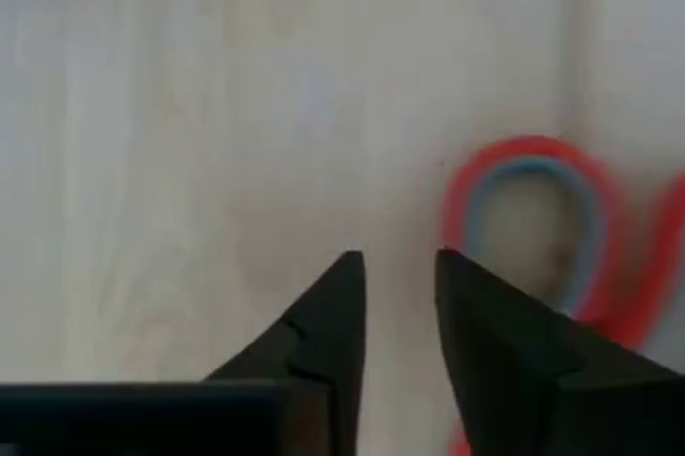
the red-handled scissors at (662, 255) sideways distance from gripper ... right: 0.065 meters
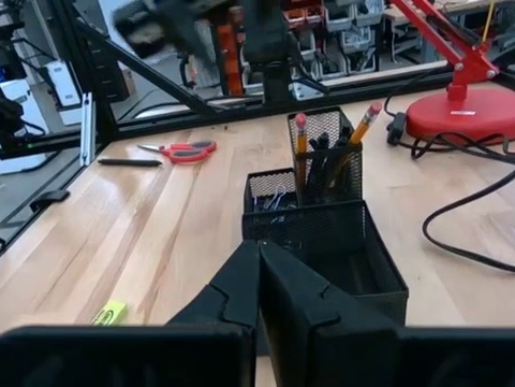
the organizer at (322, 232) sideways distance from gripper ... right: 0.076 meters
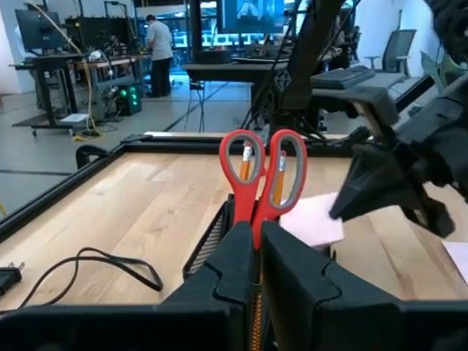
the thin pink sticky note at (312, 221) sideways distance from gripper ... right: 0.081 meters
